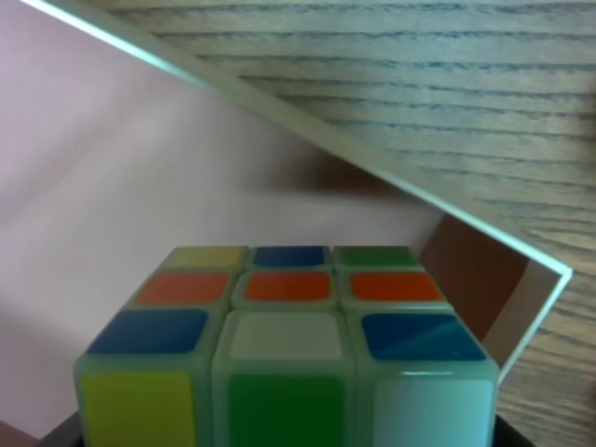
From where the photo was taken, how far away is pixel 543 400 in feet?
0.673

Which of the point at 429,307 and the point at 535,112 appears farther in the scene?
the point at 535,112

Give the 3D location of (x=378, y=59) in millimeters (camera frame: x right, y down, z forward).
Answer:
(29, -59, 180)

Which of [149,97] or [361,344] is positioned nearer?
[361,344]

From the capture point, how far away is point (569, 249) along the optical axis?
19.0cm

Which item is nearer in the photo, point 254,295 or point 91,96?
point 254,295

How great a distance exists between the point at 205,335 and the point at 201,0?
0.487 ft

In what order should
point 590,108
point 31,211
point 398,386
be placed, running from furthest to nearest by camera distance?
point 31,211 > point 590,108 > point 398,386

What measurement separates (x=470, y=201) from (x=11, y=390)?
0.709 feet

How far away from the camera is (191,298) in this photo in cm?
8.0

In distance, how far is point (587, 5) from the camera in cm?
17.1

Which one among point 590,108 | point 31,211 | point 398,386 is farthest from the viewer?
point 31,211

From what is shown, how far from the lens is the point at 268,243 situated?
197 millimetres

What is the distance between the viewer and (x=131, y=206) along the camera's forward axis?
0.198 m

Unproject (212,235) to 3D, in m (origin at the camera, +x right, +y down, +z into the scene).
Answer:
(-0.034, 0.005, 0.198)

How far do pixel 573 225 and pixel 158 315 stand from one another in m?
0.169

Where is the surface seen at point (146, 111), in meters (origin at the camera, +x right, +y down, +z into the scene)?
(-0.058, -0.043, 0.189)

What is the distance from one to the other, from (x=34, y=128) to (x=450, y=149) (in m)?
0.161

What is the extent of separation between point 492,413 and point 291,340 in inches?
1.06

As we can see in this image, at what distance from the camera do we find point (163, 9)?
7.12 inches

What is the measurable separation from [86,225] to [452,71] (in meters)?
0.153

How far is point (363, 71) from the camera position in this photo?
0.594 feet

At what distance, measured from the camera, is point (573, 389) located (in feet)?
0.666
